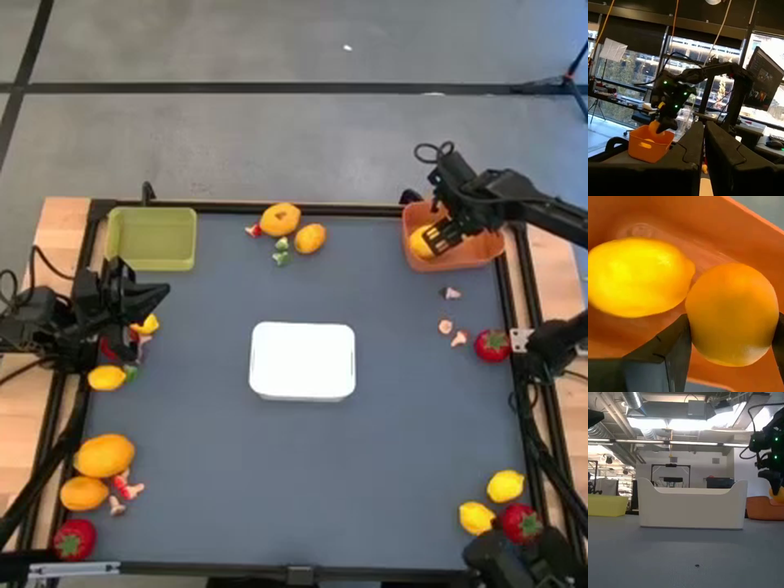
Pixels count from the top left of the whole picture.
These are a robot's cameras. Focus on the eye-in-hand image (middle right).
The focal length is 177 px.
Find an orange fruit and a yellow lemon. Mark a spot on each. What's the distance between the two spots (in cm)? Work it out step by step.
Orange fruit: at (732, 313), depth: about 8.4 cm
Yellow lemon: at (632, 276), depth: about 13.3 cm
Difference across the image: about 7.2 cm
Depth difference = 13.3 - 8.4 = 4.9 cm
Distance = sqrt(difference across the image^2 + depth difference^2) = sqrt(7.2^2 + 4.9^2) = 8.7 cm
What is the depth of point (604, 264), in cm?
12.5
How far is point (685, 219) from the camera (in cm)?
15.9
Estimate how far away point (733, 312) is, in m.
0.08
